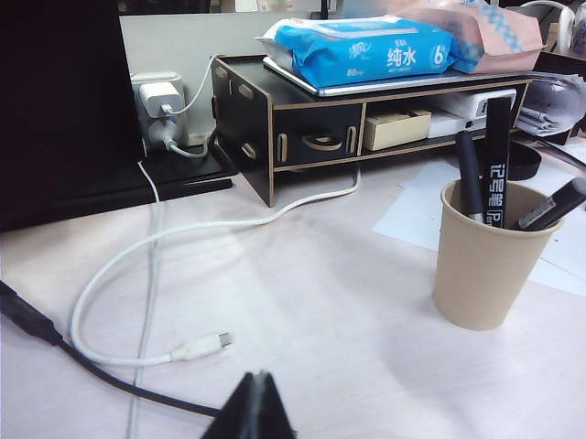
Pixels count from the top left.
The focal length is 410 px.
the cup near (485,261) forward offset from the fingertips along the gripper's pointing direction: 158 mm
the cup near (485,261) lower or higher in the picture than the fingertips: higher
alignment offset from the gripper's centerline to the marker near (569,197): 155 mm to the right and 20 mm down
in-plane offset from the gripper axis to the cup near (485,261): 126 mm to the right and 73 mm down
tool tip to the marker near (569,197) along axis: 144 mm
